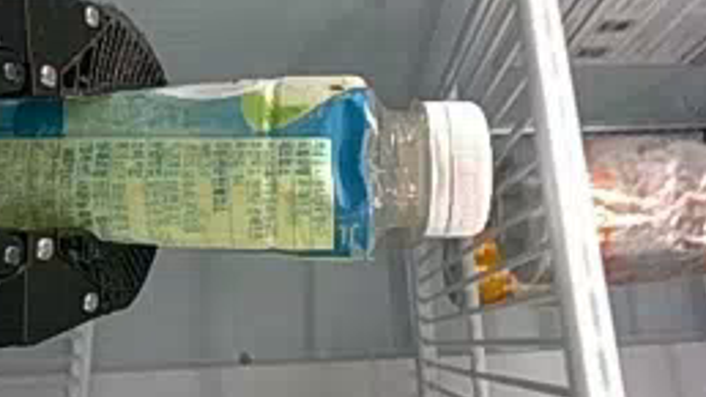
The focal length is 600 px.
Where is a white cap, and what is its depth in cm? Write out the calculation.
Location: (461, 165)
Opposite edges: (456, 102), (459, 236)
Size in the image = √((459 - 456)² + (236 - 102)²) = 134 px
Physical size ≈ 3.3 cm
Distance from the camera = focal length · physical size / size in the image = 600 · 3.3 / 134 = 14.8 cm
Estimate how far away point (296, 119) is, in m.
0.15
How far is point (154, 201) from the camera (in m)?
0.15
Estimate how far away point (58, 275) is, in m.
0.14
